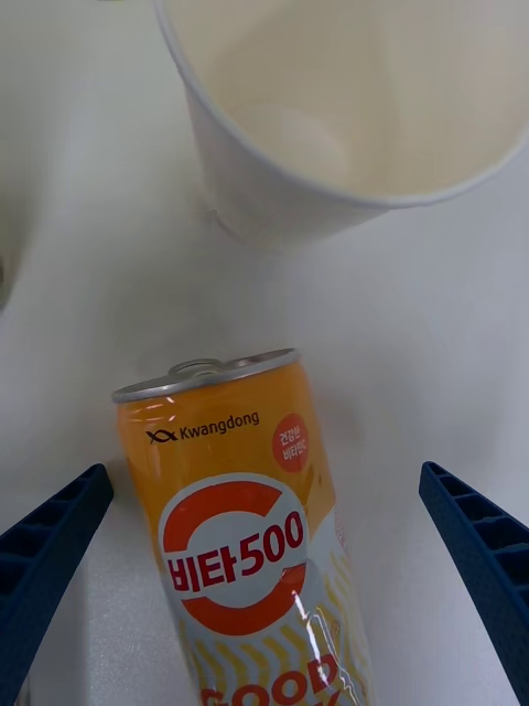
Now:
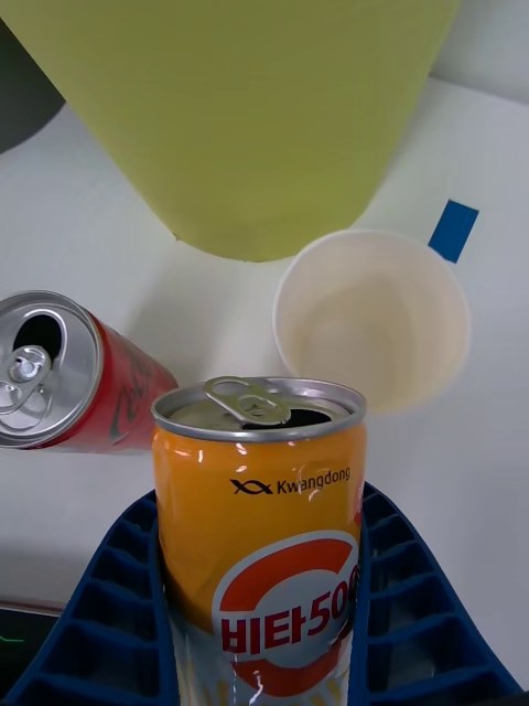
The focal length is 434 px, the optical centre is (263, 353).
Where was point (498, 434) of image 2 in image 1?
[479, 270]
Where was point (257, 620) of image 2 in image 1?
moved
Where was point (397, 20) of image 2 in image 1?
out of view
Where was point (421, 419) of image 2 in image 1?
[384, 258]
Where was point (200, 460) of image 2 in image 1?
moved
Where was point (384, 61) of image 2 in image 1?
out of view
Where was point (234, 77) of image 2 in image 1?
out of view
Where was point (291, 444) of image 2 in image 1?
moved
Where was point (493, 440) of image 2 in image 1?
[473, 280]
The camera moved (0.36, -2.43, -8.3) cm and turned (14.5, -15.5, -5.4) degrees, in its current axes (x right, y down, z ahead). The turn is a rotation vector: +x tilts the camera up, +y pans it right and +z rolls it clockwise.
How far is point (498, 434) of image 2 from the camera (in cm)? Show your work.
Match in image 1: (479, 270)
Lens distortion: small
With the camera's turn undone = (479, 270) rotated by (-14.5, 15.5, 5.4) degrees = (653, 407)
Disparity in x = 653 − 498 = 155 px
Pixels from centre = 653 − 263 = 390 px
Depth = (focal length × move right − pixels from centre × move ahead) / disparity = (434 × 0.36 − 390 × (-8.3)) / 155 = (156.24 − (-3237)) / 155 = 3393.24 / 155 = 21.9 cm
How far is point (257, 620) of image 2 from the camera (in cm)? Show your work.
Match in image 1: it moved, so can't triangulate
Depth by eye ≈ 9.0 cm
